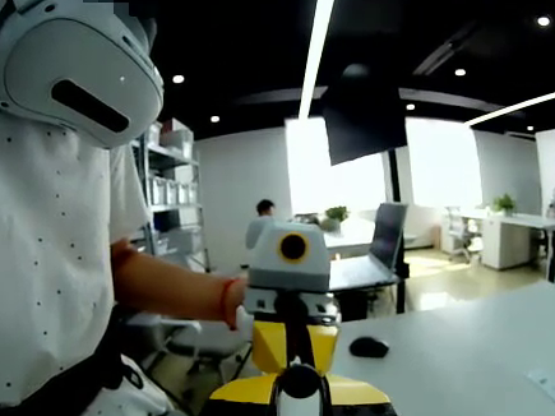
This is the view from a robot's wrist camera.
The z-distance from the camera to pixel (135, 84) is 6 in.
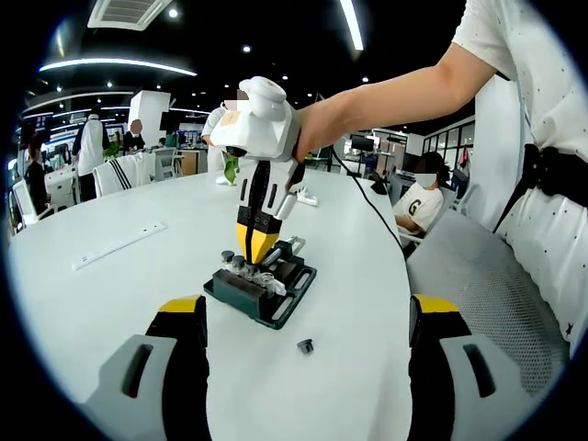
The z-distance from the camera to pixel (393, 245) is 19 in.
